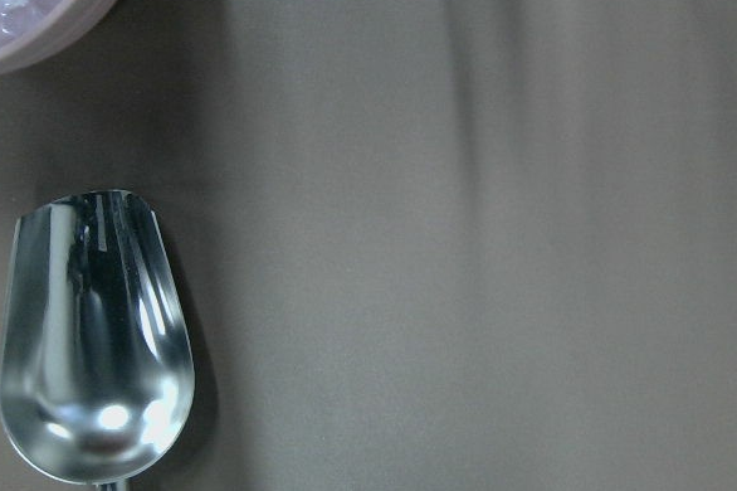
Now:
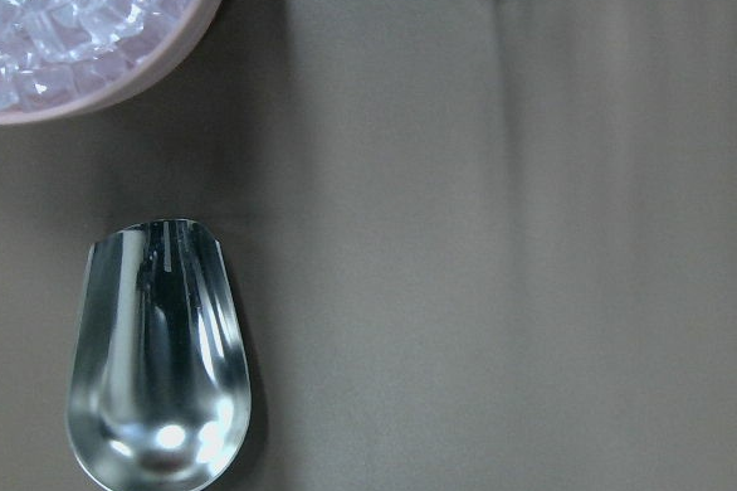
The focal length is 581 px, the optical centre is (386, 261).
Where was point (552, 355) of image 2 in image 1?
[507, 320]
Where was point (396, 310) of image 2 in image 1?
[347, 278]
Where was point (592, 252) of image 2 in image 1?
[545, 213]
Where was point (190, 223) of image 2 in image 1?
[124, 194]
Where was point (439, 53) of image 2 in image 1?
[383, 8]
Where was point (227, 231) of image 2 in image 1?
[166, 201]
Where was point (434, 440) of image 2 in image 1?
[390, 409]
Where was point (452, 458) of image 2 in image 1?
[408, 427]
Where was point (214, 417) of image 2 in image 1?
[159, 396]
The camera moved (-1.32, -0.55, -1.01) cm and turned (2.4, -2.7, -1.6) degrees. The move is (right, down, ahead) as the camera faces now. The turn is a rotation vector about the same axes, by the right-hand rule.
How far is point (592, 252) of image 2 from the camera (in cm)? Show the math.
Match in image 1: (545, 213)
Lens distortion: small
With the camera's turn undone = (545, 213) rotated by (-2.4, 2.7, 1.6) degrees = (575, 242)
Disparity in x = 575 - 592 = -17 px
Pixels from centre = 575 - 386 = 189 px
Depth = (focal length × move right - pixels from centre × move ahead) / disparity = (581 × (-1.32) - 189 × (-1.01)) / (-17) = (-766.92 - (-190.89)) / (-17) = -576.03 / (-17) = 33.9 cm
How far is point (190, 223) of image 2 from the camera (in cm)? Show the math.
Match in image 1: (124, 194)
Lens distortion: small
With the camera's turn undone = (124, 194) rotated by (-2.4, 2.7, 1.6) degrees = (159, 213)
Disparity in x = 159 - 190 = -31 px
Pixels from centre = 159 - 386 = -227 px
Depth = (focal length × move right - pixels from centre × move ahead) / disparity = (581 × (-1.32) - (-227) × (-1.01)) / (-31) = (-766.92 - 229.27) / (-31) = -996.19 / (-31) = 32.1 cm
